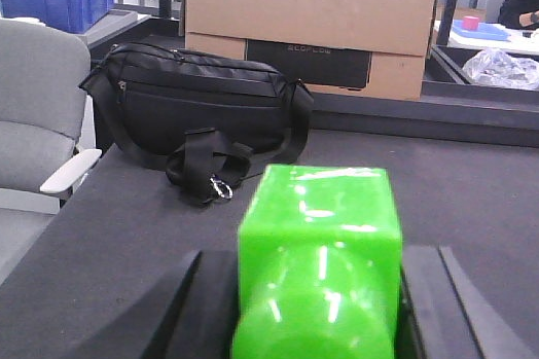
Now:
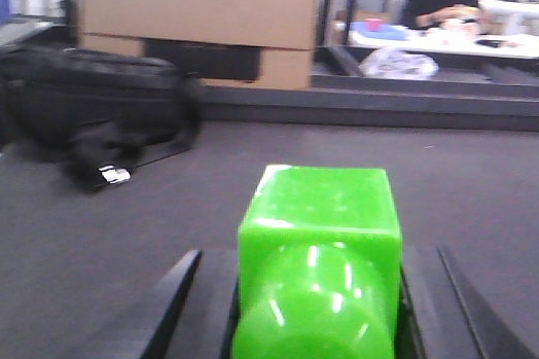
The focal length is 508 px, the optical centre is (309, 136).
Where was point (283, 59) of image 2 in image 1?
[393, 65]
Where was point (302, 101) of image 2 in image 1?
[413, 112]
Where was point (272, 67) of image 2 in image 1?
[381, 73]
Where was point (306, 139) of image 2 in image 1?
[416, 155]
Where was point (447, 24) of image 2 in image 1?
out of view
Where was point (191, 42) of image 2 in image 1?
[298, 45]
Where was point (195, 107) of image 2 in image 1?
[302, 116]
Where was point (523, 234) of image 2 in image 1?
out of view
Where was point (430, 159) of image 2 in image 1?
out of view
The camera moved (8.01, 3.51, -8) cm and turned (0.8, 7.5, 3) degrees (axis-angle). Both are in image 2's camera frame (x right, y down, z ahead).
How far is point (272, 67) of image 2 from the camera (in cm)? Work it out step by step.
Match in image 1: (381, 73)
Lens distortion: small
Without the rotation = (381, 73) rotated by (-0.8, -7.5, -3) degrees = (311, 79)
Disparity in x = 311 − 272 = 39 px
Pixels from centre = 311 − 309 = 2 px
Depth = (focal length × move right − pixels from centre × move ahead) ÷ disparity = (508 × 8.01 − 2 × (-8)) ÷ 39 = (4069.08 − (-16)) ÷ 39 = 4085.08 ÷ 39 = 104.7 cm
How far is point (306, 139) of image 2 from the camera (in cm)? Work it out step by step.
Match in image 1: (416, 155)
Lens distortion: small
Without the rotation = (416, 155) rotated by (-0.8, -7.5, -3) degrees = (349, 158)
Disparity in x = 349 − 306 = 43 px
Pixels from centre = 349 − 309 = 40 px
Depth = (focal length × move right − pixels from centre × move ahead) ÷ disparity = (508 × 8.01 − 40 × (-8)) ÷ 43 = (4069.08 − (-320)) ÷ 43 = 4389.08 ÷ 43 = 102.1 cm
